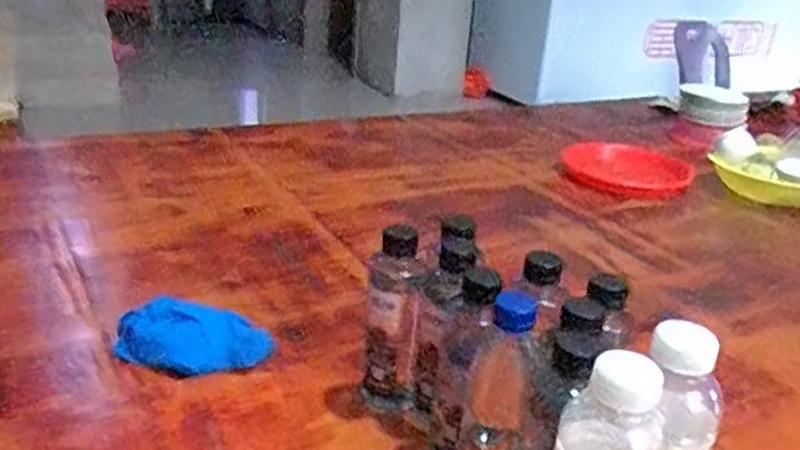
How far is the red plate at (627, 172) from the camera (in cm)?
149.1
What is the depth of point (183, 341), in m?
0.757
